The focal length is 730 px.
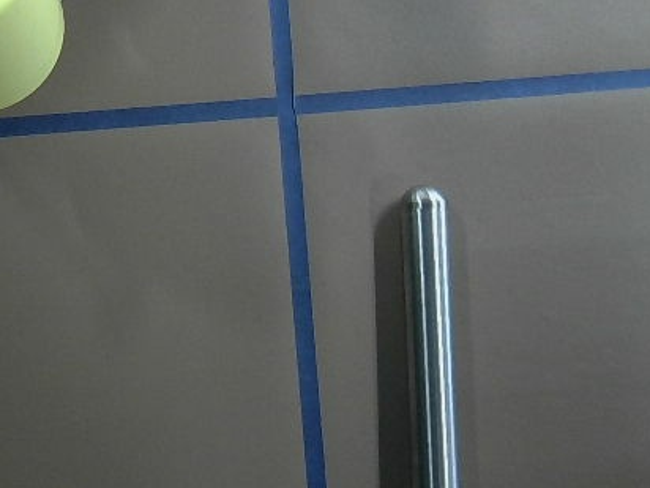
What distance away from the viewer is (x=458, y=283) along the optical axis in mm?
384

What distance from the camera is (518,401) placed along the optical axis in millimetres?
391

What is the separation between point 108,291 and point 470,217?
7.42 inches

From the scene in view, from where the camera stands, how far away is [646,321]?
1.298ft

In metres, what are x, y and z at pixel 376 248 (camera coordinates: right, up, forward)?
(0.026, -0.002, 0.378)

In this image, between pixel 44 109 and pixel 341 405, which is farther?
pixel 341 405

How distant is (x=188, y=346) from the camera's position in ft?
1.216

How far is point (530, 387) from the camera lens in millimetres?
391

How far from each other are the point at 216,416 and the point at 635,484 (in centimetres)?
21.9

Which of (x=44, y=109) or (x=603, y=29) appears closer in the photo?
(x=44, y=109)

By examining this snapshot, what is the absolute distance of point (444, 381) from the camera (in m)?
0.367

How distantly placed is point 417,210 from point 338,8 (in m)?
0.110

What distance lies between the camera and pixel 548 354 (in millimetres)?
391

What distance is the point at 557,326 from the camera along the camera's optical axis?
15.38 inches

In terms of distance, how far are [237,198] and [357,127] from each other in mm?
71

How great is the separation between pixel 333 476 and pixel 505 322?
11.8 cm

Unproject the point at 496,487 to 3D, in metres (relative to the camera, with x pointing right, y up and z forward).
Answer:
(0.087, -0.124, 0.392)

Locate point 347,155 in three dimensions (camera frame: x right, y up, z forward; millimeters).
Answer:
(12, 45, 374)

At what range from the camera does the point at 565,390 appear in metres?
0.393

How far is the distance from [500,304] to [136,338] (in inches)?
7.35
